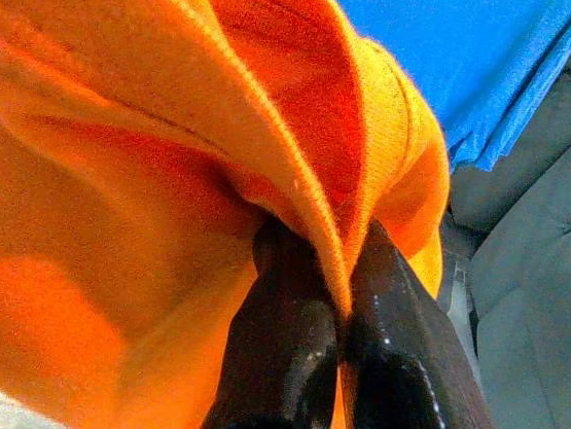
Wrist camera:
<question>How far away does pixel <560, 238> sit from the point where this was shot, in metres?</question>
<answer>Roughly 0.689 metres.</answer>
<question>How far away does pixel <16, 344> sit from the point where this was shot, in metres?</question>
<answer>Roughly 0.105 metres.</answer>
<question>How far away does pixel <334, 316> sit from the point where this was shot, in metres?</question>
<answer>Roughly 0.062 metres.</answer>
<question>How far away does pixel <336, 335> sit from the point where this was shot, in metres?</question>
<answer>Roughly 0.064 metres.</answer>
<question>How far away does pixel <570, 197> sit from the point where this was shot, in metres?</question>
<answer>Roughly 0.718 metres.</answer>
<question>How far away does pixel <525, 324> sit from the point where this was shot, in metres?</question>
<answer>Roughly 0.707 metres.</answer>
